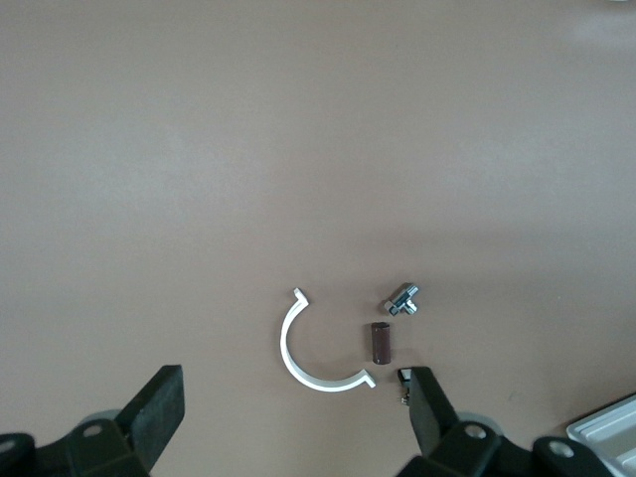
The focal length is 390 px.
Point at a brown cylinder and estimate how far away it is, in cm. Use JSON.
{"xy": [381, 330], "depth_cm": 60.2}
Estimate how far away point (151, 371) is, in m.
0.616
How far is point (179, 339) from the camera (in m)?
0.613
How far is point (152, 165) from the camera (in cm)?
58.3
